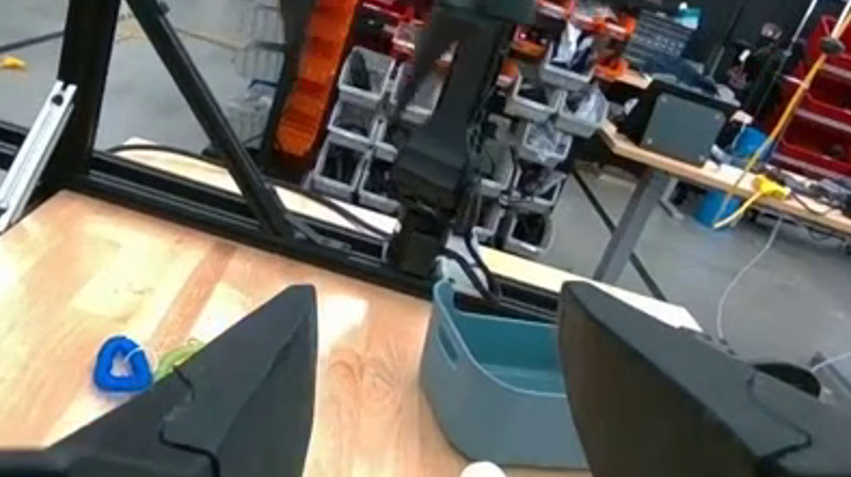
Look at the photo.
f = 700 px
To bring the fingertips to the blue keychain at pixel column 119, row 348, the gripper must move 18.2 cm to the left, 21.6 cm down and 31.9 cm forward.
